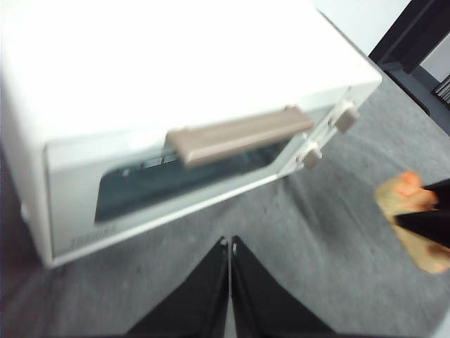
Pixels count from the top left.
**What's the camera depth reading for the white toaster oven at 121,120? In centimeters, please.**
19.4 cm

